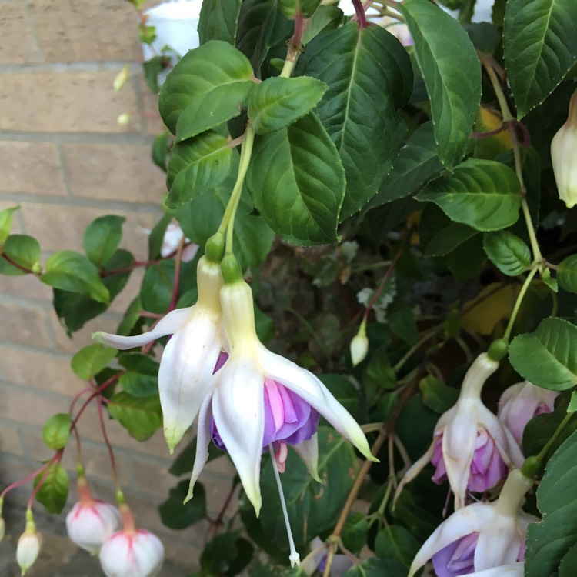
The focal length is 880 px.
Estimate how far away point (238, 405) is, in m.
0.252
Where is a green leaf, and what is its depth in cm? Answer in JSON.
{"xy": [361, 102], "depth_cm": 28.4}
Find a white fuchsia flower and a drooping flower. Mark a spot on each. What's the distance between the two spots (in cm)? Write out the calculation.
White fuchsia flower: at (185, 351), depth ≈ 26.1 cm
Drooping flower: at (252, 395), depth ≈ 25.4 cm
Difference in the image plane ≈ 2.3 cm
Depth difference = 26.1 − 25.4 = 0.7 cm
Straight-line distance = √(difference in the image plane² + depth difference²) = √(2.3² + 0.7²) = 2.4 cm
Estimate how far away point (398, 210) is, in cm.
40.6
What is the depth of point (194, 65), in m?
0.263
